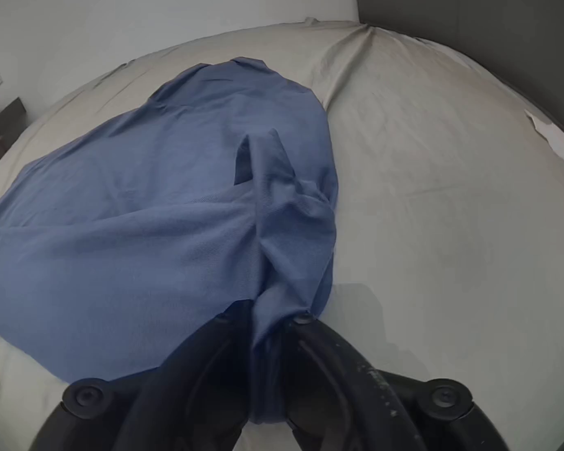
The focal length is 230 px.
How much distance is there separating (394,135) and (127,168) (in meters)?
0.285

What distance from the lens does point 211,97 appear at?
27.1 cm

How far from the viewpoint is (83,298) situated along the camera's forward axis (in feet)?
0.424

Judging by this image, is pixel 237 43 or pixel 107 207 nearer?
pixel 107 207

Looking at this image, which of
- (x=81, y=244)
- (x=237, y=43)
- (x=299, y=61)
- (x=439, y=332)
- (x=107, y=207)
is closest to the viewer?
(x=439, y=332)

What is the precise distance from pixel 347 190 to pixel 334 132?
0.080 meters

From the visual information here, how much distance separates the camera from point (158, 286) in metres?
0.134

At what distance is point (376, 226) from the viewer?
14.3 centimetres

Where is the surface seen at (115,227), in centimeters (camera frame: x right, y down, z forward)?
(-13.5, 0.5, 15.7)

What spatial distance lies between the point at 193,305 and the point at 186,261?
31 mm

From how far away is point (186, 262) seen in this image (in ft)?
0.467

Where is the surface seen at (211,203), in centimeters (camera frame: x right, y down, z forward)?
(-5.0, -1.6, 16.0)

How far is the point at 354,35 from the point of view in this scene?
504mm

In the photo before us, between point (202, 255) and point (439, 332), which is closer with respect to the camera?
point (439, 332)

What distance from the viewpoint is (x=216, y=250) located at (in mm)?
143

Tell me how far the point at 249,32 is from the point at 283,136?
0.918 m

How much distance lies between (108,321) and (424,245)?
0.214 meters

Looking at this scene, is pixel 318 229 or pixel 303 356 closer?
pixel 303 356

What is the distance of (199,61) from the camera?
49.2 centimetres

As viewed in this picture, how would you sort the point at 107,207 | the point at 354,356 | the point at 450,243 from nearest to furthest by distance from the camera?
the point at 354,356 < the point at 450,243 < the point at 107,207

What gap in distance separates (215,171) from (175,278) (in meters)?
0.099

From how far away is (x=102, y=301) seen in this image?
0.423 ft

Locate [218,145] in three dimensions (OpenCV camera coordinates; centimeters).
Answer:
(-6.2, -7.9, 21.3)
